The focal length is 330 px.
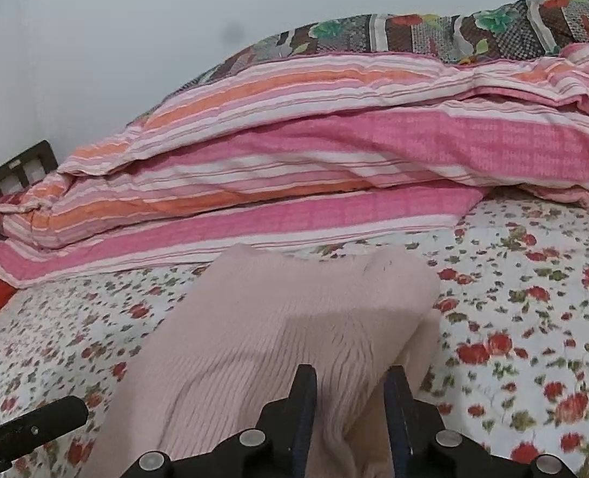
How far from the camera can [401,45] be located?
1.474ft

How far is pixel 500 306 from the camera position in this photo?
229 mm

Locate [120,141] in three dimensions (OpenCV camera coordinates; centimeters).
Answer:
(-35.3, -20.5, 58.8)

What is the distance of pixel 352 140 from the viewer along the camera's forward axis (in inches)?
15.46

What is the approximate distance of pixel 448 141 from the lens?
351 mm

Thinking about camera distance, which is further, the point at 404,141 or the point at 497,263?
the point at 404,141

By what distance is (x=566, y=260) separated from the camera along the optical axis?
0.248 meters

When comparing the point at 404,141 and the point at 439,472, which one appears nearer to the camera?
the point at 439,472

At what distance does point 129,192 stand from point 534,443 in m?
0.630

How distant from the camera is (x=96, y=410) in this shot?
9.53 inches

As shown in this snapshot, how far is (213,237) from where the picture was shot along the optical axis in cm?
46.8

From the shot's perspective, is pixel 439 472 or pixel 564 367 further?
pixel 564 367

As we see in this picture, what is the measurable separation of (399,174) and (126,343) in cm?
38.2

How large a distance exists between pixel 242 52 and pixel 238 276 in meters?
0.491

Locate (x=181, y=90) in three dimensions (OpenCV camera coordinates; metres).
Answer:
(-0.221, -0.285, 0.565)

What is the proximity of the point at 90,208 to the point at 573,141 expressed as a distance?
80.8 centimetres

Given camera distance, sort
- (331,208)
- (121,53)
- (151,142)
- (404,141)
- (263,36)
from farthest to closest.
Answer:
(121,53) > (263,36) > (151,142) > (331,208) > (404,141)

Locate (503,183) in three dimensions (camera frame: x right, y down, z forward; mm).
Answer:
(255, -80, 355)

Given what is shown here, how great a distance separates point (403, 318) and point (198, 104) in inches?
18.17

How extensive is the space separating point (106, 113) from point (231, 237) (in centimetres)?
71.9

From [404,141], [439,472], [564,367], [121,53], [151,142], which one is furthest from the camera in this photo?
[121,53]

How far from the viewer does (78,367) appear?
0.307 metres

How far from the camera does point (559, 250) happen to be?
0.874ft
